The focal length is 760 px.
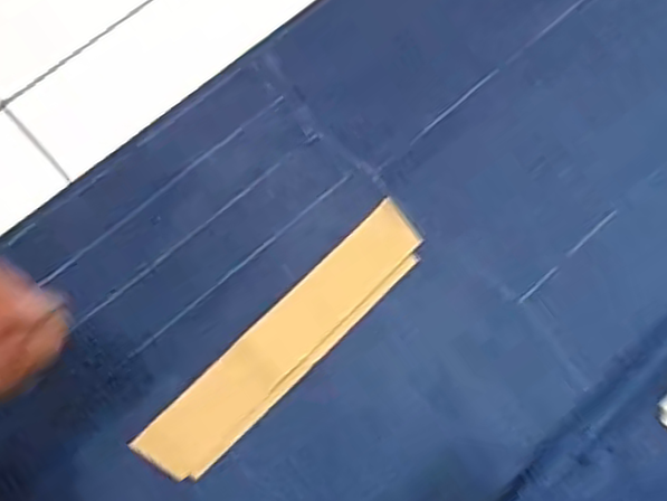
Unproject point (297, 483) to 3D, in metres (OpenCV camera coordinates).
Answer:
(-0.026, 0.170, 0.556)

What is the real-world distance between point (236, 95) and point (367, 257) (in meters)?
0.192

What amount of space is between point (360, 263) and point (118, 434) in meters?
0.221

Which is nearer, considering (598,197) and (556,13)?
(598,197)

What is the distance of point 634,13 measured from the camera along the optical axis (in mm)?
684

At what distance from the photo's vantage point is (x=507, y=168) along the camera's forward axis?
637mm

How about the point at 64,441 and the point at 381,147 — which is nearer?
the point at 64,441

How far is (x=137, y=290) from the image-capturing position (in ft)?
1.997

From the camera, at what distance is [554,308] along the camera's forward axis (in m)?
0.578

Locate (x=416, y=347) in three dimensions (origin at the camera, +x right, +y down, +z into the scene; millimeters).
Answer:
(63, 74, 577)

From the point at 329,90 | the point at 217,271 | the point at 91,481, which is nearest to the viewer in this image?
the point at 91,481

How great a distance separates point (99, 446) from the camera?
0.555 metres

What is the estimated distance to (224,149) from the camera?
2.152 ft

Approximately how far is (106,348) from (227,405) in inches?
4.07

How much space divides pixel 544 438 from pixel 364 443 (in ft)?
0.428

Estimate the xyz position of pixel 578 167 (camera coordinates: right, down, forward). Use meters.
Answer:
(0.206, -0.070, 0.633)

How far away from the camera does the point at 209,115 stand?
666mm

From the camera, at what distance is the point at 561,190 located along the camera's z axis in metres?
0.625

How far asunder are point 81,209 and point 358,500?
12.72 inches

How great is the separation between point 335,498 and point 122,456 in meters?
0.158

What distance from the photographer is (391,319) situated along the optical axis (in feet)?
1.919

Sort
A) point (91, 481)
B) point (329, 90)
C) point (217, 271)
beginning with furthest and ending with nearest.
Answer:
point (329, 90), point (217, 271), point (91, 481)
